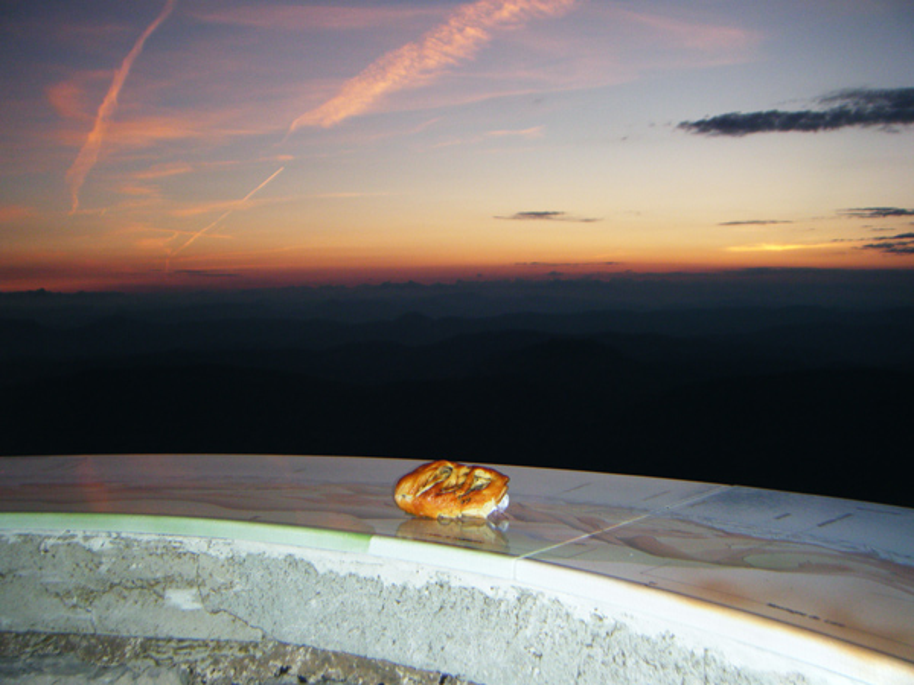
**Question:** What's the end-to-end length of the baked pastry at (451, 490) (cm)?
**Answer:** 14 cm

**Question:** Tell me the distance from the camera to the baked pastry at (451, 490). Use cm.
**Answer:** 123 cm

